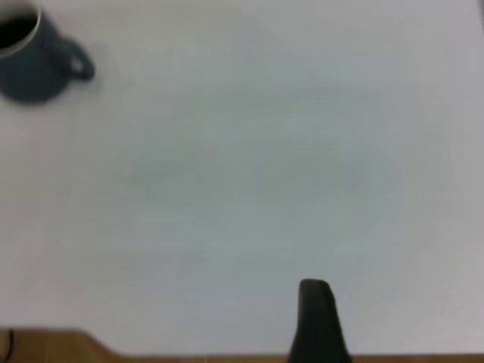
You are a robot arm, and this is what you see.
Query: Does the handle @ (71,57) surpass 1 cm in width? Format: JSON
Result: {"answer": true}
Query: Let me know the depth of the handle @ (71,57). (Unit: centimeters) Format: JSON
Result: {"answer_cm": 50.3}
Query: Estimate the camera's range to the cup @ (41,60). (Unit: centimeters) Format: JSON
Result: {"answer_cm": 48.1}
